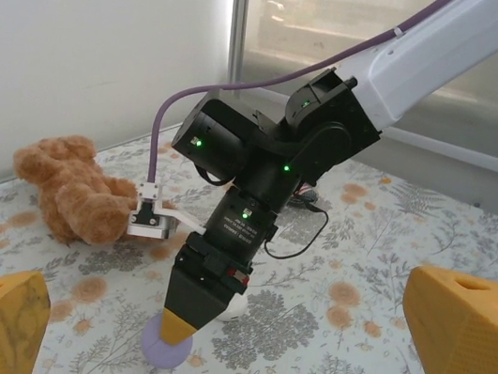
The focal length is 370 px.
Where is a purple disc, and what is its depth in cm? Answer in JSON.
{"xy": [164, 356], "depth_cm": 34.1}
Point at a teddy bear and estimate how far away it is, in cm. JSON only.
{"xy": [85, 204], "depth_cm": 45.1}
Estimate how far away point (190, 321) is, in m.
0.323
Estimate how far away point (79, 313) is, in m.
0.426
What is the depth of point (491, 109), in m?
0.734
